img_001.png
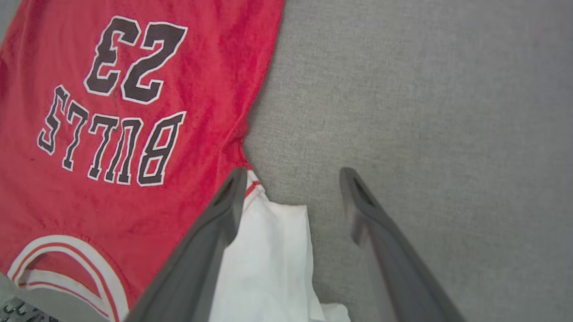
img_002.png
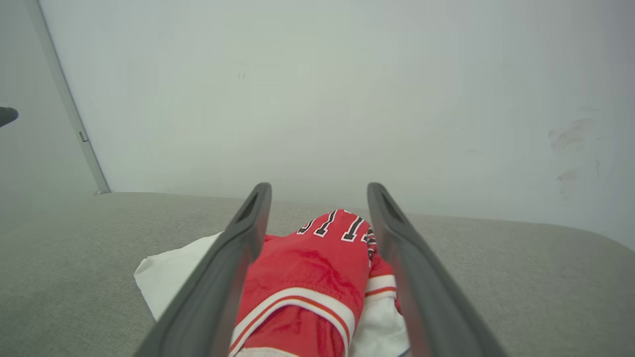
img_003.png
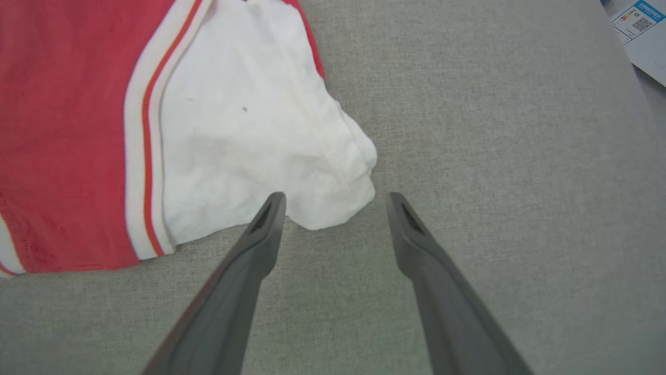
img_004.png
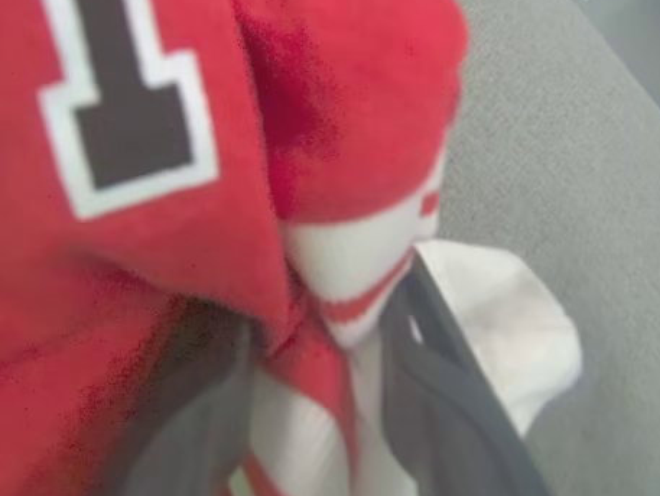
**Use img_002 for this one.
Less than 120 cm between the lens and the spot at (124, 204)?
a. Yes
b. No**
a.

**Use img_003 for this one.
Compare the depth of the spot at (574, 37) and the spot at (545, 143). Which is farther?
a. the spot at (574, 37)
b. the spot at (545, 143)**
a.

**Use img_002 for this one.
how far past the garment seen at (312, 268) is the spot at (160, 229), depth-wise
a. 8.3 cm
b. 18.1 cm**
b.

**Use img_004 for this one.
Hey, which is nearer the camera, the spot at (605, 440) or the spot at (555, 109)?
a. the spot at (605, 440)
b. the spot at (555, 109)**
a.

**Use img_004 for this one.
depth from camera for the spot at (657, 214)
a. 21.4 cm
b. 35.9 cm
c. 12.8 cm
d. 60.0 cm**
b.

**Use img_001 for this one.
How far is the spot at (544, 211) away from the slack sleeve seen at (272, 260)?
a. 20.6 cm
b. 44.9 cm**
a.

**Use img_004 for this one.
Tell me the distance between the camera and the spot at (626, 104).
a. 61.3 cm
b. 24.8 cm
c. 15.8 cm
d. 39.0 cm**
d.

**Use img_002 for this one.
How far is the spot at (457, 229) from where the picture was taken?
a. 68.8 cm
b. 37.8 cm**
b.

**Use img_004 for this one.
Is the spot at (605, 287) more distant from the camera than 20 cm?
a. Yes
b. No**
a.

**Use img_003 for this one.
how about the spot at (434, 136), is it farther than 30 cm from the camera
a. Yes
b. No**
b.

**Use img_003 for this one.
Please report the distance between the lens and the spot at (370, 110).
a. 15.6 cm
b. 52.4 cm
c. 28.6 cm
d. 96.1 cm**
a.

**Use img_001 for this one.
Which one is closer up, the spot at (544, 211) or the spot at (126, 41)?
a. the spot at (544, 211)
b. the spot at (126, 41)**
a.

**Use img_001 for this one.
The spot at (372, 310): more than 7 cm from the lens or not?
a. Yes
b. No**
a.

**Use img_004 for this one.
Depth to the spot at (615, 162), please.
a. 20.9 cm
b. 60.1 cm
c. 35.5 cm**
c.

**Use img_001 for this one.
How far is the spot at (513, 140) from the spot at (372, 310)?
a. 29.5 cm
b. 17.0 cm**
b.

